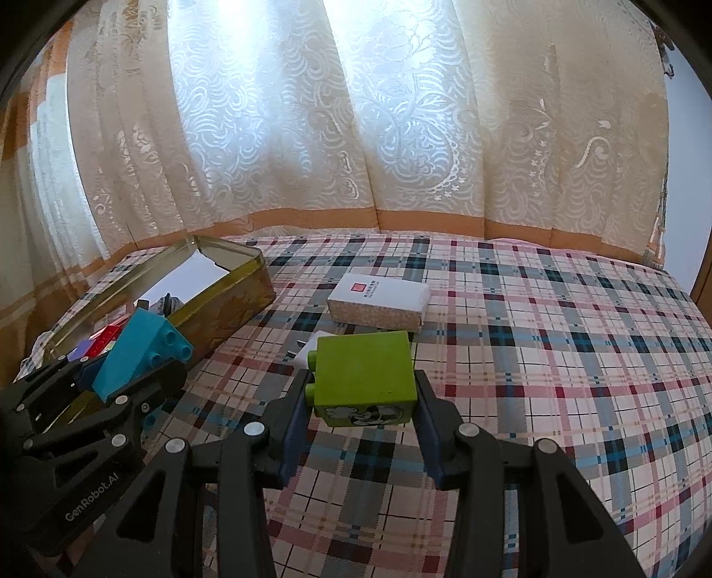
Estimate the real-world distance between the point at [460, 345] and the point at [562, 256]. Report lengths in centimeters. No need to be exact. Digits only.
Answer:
23
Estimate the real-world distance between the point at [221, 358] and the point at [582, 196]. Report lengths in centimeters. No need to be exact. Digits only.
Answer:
45
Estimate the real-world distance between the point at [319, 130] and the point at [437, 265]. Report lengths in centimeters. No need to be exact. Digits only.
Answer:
22
